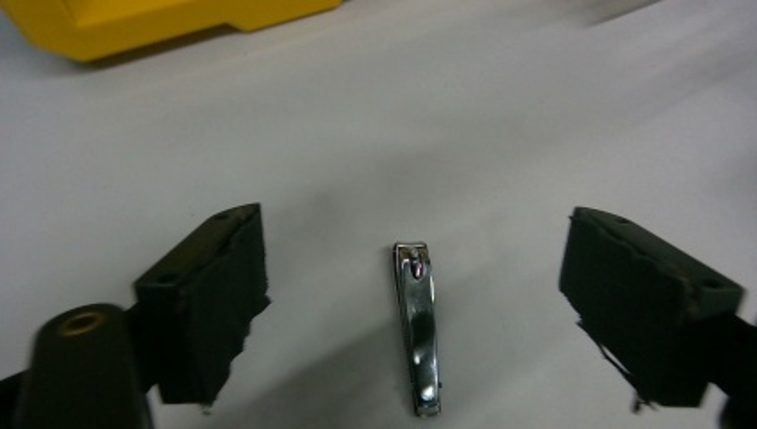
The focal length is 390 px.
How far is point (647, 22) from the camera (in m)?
0.238
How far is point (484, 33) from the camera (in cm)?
21.0
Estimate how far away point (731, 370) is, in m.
0.063
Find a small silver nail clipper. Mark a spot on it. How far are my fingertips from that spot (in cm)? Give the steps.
Where the fingertips would meet: at (411, 240), depth: about 11.4 cm
Small silver nail clipper: at (415, 326), depth: about 13.2 cm
Forward = object depth - fingertip depth = 13.2 - 11.4 = 1.8 cm
Right of the fingertips: about 0.3 cm
Down from the fingertips: about 3.0 cm
Total distance = sqrt(forward^2 + right^2 + down^2) = sqrt(1.8^2 + 0.3^2 + 3.0^2) = 3.5 cm
